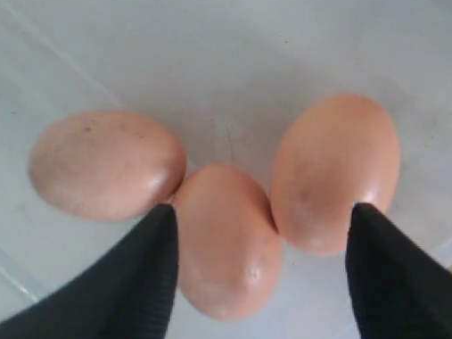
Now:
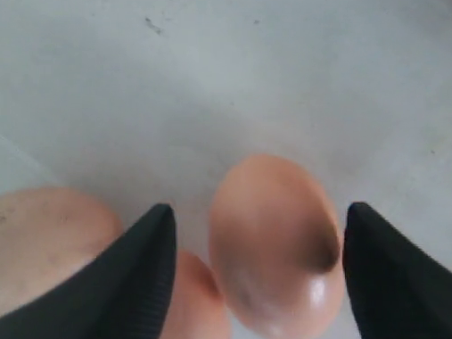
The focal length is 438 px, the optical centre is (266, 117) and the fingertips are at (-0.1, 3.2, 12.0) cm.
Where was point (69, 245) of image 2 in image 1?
[142, 159]
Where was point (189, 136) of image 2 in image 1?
[251, 74]
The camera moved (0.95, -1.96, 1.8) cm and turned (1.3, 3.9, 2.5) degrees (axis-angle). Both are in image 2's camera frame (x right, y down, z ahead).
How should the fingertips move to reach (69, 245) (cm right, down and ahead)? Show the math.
In image 1: (142, 159)
Lens distortion: small
Corrected for the turn = (142, 159) rotated by (-1.3, -3.9, -2.5) degrees = (111, 176)
Parallax in y = 176 - 245 = -69 px
Pixels from centre = 176 - 117 = 59 px
Depth = (focal length * move down - pixels from centre * move ahead) / parallax = (438 * (-1.96) - 59 * 1.8) / (-69) = (-858.48 - 106.2) / (-69) = -964.68 / (-69) = 14.0 cm
Right of the camera = (x - centre x) * depth / focal length = (69 - 266) * 14.0 / 438 = -6.3 cm
Down from the camera = (y - centre y) * depth / focal length = (245 - 117) * 14.0 / 438 = 4.1 cm
Offset = (right, down, depth) - fingertips = (-6.3, 4.1, 14.0) - (-0.1, 3.2, 12.0) = (-6.2, 0.9, 2.0) cm
Would closing now pinch that exact spot? no
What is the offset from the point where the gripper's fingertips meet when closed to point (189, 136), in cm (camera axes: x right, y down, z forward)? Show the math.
In image 1: (251, 74)
Lens distortion: small
Corrected for the turn = (251, 74) rotated by (-1.3, -3.9, -2.5) degrees = (219, 85)
Parallax in y = 85 - 136 = -51 px
Pixels from centre = 85 - 117 = -32 px
Depth = (focal length * move down - pixels from centre * move ahead) / parallax = (438 * (-1.96) - (-32) * 1.8) / (-51) = (-858.48 - (-57.6)) / (-51) = -800.88 / (-51) = 15.7 cm
Right of the camera = (x - centre x) * depth / focal length = (189 - 266) * 15.7 / 438 = -2.8 cm
Down from the camera = (y - centre y) * depth / focal length = (136 - 117) * 15.7 / 438 = 0.7 cm
Offset = (right, down, depth) - fingertips = (-2.8, 0.7, 15.7) - (-0.1, 3.2, 12.0) = (-2.7, -2.5, 3.7) cm
Would closing now pinch that exact spot? no
